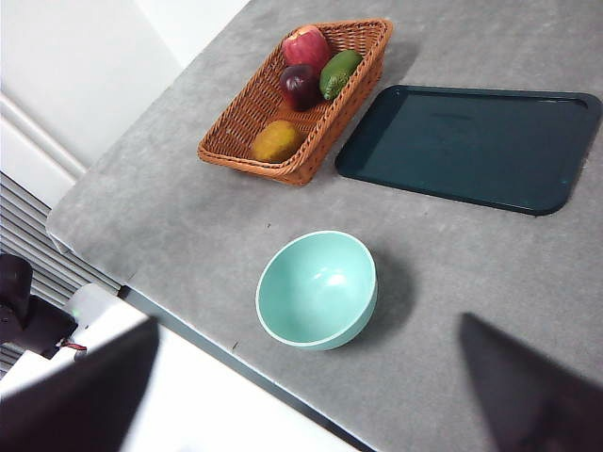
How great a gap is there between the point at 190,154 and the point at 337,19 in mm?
370

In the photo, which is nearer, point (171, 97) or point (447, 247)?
point (447, 247)

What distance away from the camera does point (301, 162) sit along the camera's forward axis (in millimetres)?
501

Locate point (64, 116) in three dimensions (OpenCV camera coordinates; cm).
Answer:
(-79.6, -35.4, 139.2)

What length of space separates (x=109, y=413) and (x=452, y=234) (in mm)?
386

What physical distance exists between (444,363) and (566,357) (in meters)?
0.092

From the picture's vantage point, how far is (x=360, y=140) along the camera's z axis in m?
0.563

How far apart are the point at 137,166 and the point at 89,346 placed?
34.2cm

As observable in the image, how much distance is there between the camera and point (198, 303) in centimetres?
51.5

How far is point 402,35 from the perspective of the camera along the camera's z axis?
67.1 cm

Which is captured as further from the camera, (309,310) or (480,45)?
(480,45)

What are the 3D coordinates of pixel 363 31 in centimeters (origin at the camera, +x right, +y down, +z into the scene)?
(7.8, -28.0, 61.7)

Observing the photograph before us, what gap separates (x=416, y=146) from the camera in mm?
517

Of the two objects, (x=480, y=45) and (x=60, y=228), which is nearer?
(x=480, y=45)

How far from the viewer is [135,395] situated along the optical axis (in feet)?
0.356

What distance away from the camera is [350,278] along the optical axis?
17.29 inches

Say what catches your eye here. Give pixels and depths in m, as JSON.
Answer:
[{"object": "green fruit", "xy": [339, 73], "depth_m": 0.578}, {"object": "dark tray", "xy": [470, 147], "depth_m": 0.482}, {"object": "red apple", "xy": [307, 45], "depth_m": 0.626}, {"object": "golden fruit", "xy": [278, 141], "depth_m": 0.555}, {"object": "purple fruit", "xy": [299, 85], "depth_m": 0.599}, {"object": "desk", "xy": [189, 206], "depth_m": 0.634}]

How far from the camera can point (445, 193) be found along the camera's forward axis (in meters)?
0.459
